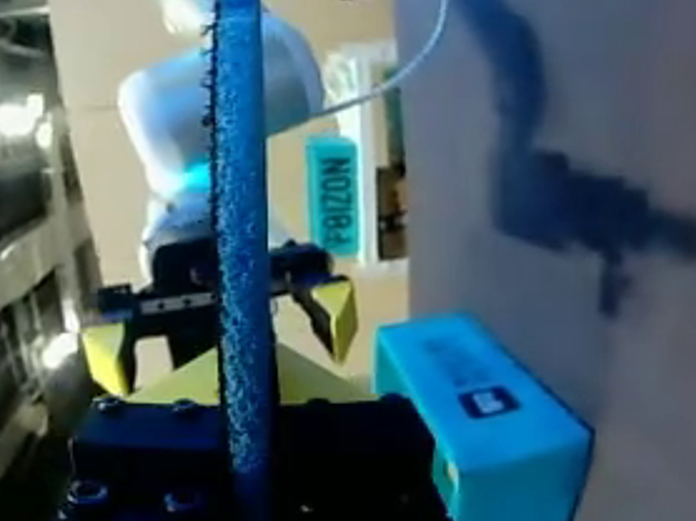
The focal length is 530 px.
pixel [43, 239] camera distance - 597.5 centimetres
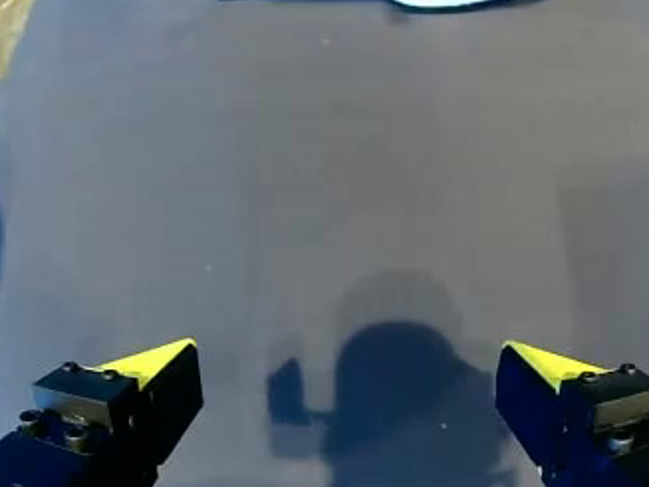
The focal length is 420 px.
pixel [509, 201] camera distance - 22.8 centimetres
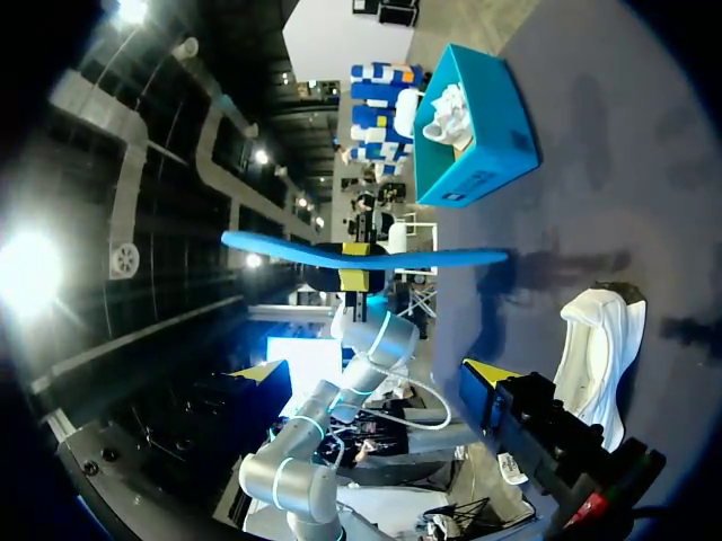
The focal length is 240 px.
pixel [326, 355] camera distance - 184.9 centimetres
